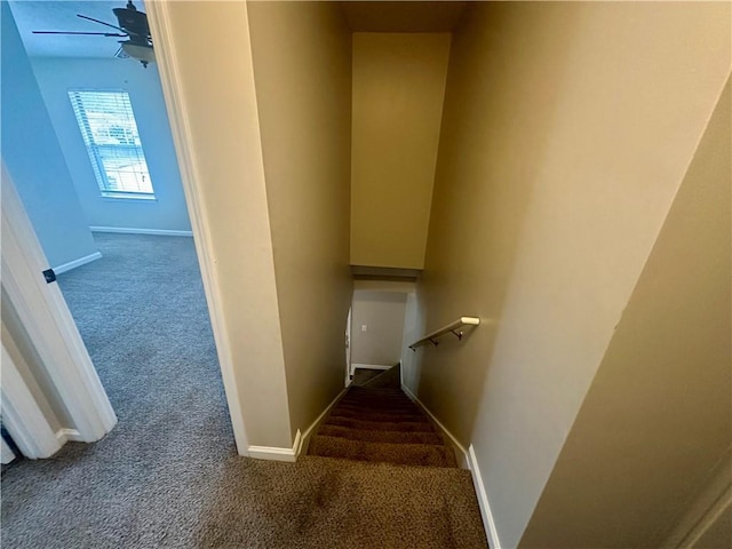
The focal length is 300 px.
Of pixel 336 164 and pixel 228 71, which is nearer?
pixel 228 71

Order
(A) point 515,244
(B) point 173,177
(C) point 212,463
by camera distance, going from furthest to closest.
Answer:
(B) point 173,177 → (C) point 212,463 → (A) point 515,244

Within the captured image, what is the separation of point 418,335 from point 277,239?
111 inches

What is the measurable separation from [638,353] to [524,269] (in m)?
0.43

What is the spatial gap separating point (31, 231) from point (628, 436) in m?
2.08

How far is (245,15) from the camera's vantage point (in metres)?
0.76

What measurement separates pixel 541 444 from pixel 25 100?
4.93m

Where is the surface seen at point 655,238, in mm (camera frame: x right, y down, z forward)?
(504, -63, 515)

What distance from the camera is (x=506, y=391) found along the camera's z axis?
1.08 metres

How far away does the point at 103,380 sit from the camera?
1924mm

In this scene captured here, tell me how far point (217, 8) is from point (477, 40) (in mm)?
1490

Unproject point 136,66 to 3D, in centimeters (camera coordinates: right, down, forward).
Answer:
(-320, -290, 413)

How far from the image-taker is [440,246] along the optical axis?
2418mm

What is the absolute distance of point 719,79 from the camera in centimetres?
43

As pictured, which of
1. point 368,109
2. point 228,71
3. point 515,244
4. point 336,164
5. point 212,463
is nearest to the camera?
point 228,71

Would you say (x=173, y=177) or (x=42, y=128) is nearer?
(x=42, y=128)

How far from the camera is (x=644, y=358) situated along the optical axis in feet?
2.02

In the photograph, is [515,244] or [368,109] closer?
[515,244]

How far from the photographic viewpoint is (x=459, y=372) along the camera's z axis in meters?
1.75

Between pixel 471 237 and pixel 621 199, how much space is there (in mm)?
1010

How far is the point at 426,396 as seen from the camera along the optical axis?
9.23ft

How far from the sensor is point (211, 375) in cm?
199

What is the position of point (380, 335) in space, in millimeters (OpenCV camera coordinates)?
(249, 1066, 5160)
